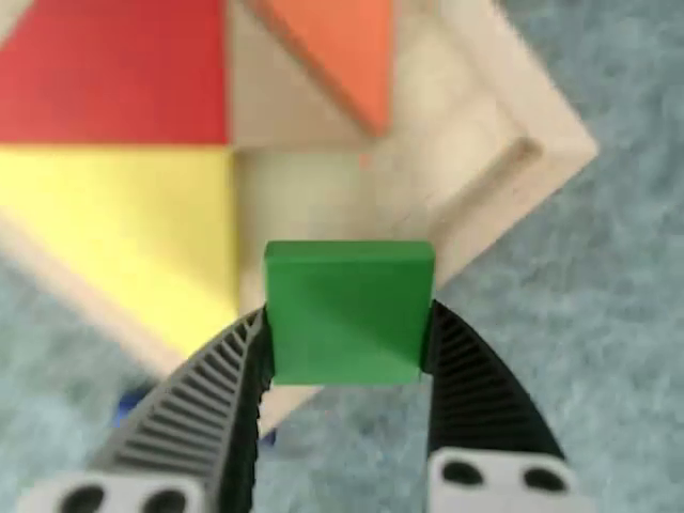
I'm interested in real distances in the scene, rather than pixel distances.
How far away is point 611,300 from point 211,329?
11.6cm

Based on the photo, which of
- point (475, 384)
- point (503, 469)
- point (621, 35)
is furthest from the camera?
point (621, 35)

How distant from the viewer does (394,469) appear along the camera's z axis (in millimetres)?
165

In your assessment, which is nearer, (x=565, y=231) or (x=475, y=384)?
(x=475, y=384)

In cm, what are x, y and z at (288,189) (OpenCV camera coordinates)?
(-1.4, -1.8, 12.6)

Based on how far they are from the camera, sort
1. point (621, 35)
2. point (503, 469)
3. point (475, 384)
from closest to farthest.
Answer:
1. point (503, 469)
2. point (475, 384)
3. point (621, 35)

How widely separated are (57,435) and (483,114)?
16.2 cm

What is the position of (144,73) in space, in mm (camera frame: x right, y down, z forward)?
(-45, -42, 110)

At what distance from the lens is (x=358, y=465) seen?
164 millimetres

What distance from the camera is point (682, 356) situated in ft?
0.486

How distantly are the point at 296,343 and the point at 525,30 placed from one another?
93 millimetres

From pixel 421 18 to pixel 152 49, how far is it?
62 mm

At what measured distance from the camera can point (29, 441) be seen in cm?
15.8

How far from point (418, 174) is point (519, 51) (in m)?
0.036

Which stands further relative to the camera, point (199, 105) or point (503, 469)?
point (199, 105)

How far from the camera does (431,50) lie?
11.5 centimetres

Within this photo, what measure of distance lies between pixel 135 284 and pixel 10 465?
9.1cm

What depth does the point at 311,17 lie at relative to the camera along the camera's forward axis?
10.7 centimetres

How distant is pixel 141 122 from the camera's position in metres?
0.114

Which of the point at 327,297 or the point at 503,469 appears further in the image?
the point at 327,297

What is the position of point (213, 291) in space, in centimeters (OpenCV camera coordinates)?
(-3.5, 0.9, 13.0)

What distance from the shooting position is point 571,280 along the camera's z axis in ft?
0.457

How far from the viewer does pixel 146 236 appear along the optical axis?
12.5 centimetres
